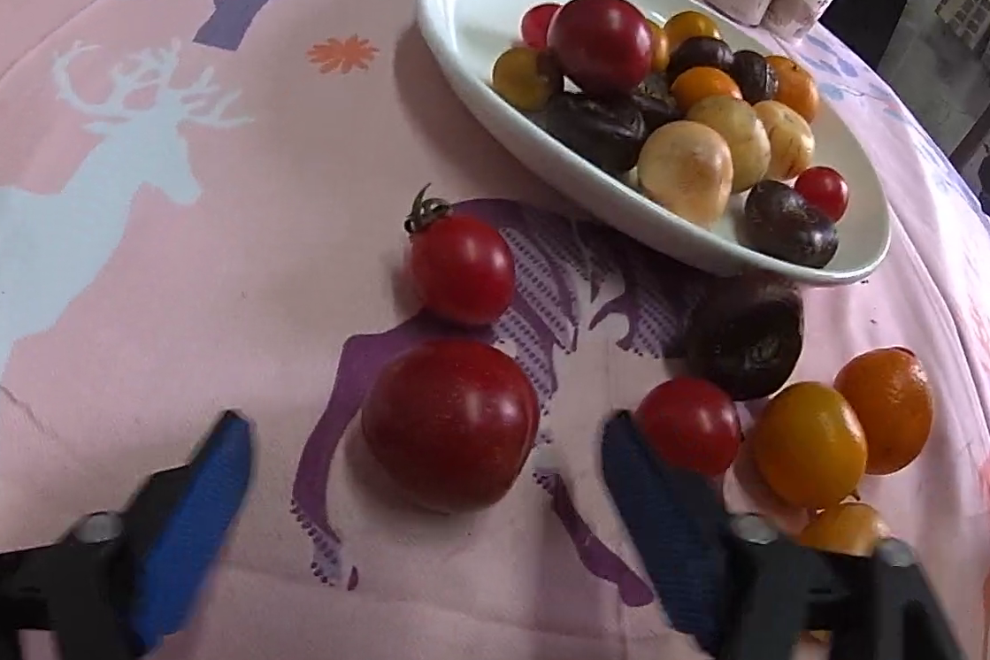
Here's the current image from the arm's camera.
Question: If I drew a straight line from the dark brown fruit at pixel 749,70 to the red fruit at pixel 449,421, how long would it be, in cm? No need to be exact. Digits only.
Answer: 25

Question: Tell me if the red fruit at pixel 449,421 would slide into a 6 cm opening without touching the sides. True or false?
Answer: True.

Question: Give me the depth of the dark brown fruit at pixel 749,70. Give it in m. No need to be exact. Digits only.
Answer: 0.23

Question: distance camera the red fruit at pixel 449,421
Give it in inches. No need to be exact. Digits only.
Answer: 4

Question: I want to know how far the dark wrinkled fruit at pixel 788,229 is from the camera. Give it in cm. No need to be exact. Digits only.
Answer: 17

